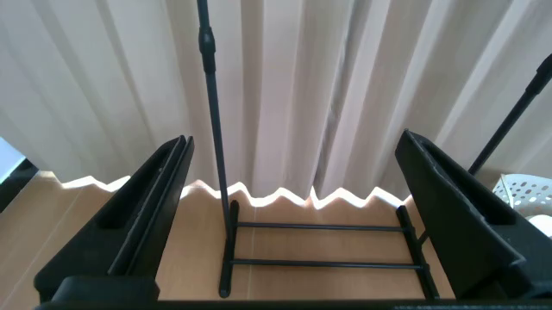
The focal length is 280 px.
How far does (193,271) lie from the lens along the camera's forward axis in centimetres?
106.5

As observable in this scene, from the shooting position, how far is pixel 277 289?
3.366 ft

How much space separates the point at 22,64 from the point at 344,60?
1038 millimetres

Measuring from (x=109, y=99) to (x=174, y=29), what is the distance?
0.385m

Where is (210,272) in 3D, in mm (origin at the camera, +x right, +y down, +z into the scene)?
(-236, 447, 1064)

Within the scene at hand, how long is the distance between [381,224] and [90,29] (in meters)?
1.302

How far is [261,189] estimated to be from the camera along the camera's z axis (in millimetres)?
1275

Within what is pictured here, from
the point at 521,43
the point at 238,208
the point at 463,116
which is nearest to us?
the point at 521,43

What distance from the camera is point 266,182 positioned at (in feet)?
4.124

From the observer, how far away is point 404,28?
0.798m

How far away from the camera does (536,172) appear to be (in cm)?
117.6

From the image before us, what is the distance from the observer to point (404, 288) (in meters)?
1.041

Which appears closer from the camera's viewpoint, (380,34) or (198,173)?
(380,34)

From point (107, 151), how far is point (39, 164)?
1.238 ft

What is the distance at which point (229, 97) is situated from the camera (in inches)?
38.74

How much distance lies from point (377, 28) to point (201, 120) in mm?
669

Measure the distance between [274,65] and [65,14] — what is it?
611 mm

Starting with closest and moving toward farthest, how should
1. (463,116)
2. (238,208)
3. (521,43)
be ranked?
1. (521,43)
2. (463,116)
3. (238,208)

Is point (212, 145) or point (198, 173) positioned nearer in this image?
point (212, 145)

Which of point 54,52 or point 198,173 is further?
point 198,173

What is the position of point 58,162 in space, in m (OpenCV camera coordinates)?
(-0.955, 0.034, 1.243)

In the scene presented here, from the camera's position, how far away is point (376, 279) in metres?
1.065

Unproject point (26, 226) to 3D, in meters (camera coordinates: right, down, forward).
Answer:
(-1.043, 0.306, 1.182)
